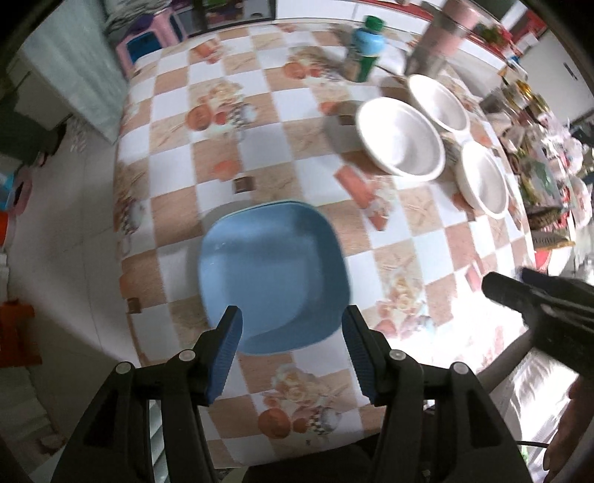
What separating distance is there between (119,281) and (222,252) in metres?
0.156

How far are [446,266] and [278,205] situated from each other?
0.245 meters

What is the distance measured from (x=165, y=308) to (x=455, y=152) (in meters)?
0.500

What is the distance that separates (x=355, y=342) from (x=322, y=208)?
19.6 cm

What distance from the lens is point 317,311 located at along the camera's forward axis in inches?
8.95

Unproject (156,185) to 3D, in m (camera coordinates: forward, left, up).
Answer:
(0.247, 0.174, 0.087)

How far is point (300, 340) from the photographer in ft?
0.667

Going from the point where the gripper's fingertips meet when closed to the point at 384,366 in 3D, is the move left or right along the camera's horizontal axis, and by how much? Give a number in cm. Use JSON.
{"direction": "right", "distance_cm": 3.3}

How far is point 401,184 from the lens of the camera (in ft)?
0.903

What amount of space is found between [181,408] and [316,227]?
0.680 feet

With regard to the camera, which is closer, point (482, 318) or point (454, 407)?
point (454, 407)

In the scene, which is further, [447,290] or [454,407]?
[447,290]

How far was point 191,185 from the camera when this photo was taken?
9.97 inches

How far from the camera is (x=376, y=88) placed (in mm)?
294

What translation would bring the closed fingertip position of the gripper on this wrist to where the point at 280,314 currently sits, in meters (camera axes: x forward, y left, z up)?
(0.102, 0.011, -0.029)

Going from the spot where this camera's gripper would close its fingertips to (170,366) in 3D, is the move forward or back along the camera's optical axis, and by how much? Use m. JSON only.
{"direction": "back", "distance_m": 0.064}

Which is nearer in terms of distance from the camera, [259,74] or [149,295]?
[149,295]

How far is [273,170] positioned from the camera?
264mm

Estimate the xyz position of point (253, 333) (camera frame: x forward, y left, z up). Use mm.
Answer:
(224, 39, -82)

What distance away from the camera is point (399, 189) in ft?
0.900

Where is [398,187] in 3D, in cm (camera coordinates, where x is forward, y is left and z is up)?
(27.4, -14.4, 9.0)

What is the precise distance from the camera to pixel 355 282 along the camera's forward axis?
257 mm

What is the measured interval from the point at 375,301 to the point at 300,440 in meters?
0.212

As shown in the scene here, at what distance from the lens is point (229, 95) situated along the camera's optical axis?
0.897 feet

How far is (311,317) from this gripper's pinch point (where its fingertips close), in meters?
0.101

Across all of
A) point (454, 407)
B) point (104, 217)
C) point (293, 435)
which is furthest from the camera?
point (104, 217)

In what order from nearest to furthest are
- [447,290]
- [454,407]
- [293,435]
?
[454,407] → [293,435] → [447,290]
